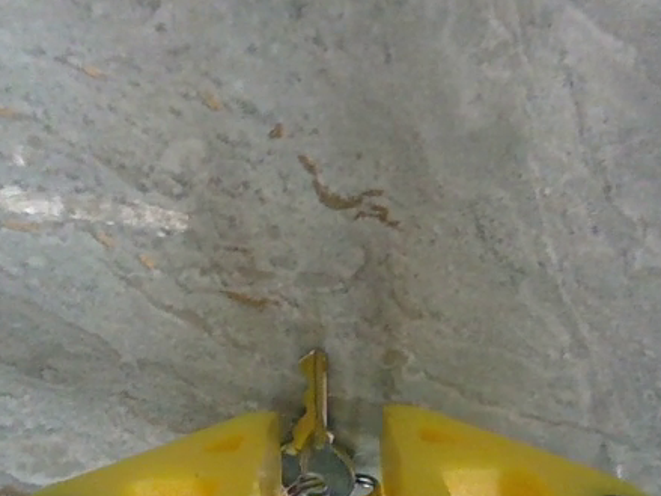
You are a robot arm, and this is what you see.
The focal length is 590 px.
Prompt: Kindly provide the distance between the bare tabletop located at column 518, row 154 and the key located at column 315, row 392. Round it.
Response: 2 inches

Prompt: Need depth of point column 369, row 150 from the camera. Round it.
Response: 3 inches

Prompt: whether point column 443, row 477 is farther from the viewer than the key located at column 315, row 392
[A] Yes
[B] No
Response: B

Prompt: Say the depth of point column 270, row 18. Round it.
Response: 3 inches

